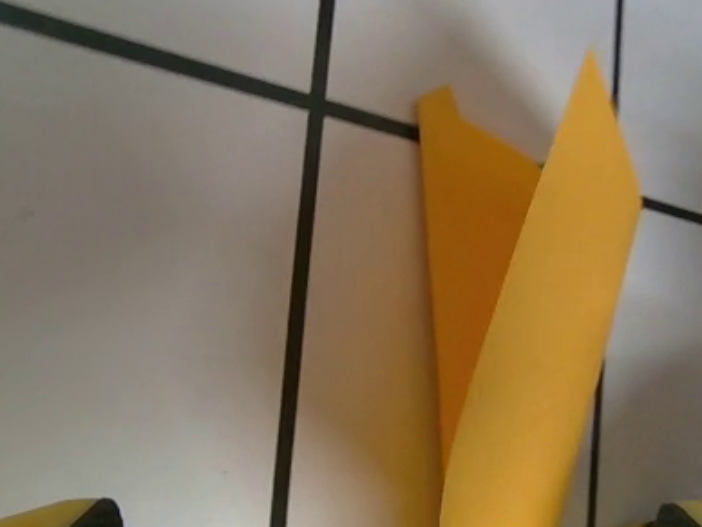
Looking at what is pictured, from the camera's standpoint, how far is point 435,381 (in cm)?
16.6

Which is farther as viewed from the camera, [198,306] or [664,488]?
[664,488]

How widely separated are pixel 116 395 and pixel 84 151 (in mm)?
43

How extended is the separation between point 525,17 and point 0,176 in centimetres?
13.4

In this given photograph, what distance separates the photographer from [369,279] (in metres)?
0.16

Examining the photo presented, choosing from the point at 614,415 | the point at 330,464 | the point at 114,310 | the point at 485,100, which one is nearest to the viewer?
the point at 114,310

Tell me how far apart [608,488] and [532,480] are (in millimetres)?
52

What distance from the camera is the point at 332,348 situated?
15.1 cm

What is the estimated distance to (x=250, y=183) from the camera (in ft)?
0.47

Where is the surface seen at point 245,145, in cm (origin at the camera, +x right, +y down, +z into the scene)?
(-2.1, -2.3, 14.1)

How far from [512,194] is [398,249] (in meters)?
0.04

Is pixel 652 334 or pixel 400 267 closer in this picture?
pixel 400 267

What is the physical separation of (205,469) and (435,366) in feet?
0.19

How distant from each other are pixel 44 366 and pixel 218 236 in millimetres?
38

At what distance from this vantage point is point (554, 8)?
194mm

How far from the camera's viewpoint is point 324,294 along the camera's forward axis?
0.494 feet

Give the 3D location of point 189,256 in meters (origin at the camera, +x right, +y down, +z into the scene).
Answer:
(-0.030, -0.001, 0.134)

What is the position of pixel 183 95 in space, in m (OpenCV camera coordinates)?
(-0.031, -0.031, 0.135)

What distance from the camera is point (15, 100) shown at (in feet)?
0.39

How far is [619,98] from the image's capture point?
0.688 ft

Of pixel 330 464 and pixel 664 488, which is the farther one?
pixel 664 488

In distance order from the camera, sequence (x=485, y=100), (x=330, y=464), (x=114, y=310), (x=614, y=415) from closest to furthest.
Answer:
(x=114, y=310)
(x=330, y=464)
(x=485, y=100)
(x=614, y=415)

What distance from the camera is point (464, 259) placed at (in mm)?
169
